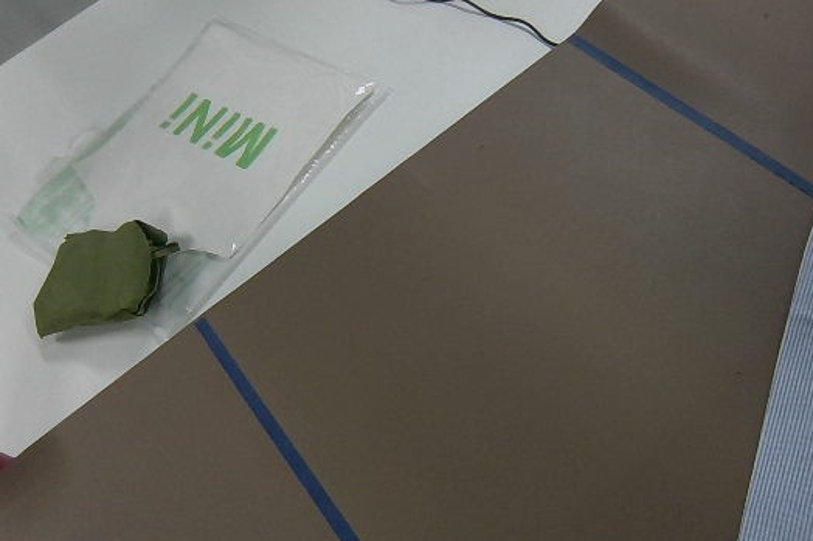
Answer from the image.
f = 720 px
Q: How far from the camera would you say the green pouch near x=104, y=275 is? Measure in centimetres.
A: The camera is 70.8 centimetres from the green pouch near x=104, y=275.
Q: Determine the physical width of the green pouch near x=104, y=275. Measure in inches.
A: About 5.1 inches.
